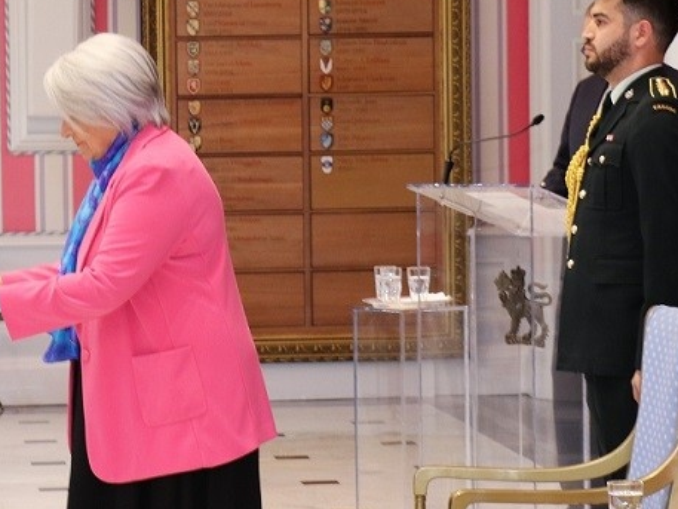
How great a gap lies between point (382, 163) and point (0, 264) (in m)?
2.15

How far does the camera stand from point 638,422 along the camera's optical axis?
4.51 m

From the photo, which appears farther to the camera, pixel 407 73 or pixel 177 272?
pixel 407 73

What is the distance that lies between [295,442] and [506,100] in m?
2.67

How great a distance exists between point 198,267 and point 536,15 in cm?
708

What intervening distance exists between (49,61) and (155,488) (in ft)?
21.3

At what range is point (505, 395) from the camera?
259 inches

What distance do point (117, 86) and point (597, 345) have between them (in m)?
1.52

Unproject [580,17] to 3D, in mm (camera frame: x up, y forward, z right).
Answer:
(1265, 10840, 1285)

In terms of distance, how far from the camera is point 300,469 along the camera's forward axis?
28.4 feet

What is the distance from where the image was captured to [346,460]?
8911 mm

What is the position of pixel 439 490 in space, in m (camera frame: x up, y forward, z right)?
(-0.89, 7.61, 0.38)

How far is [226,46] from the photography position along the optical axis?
10.8 meters

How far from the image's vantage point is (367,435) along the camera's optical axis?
9.42m

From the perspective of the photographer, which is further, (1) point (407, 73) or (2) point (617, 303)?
(1) point (407, 73)

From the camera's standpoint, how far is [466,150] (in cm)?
1116

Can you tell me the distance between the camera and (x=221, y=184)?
1089 cm

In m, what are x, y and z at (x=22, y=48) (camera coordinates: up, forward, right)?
(1.10, 10.60, -1.68)

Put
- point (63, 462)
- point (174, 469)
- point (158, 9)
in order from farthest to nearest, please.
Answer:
point (158, 9) → point (63, 462) → point (174, 469)

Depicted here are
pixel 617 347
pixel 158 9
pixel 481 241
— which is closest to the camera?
pixel 617 347

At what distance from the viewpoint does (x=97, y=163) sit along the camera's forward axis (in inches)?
168

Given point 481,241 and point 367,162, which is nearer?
point 481,241

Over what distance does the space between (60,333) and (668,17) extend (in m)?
1.74
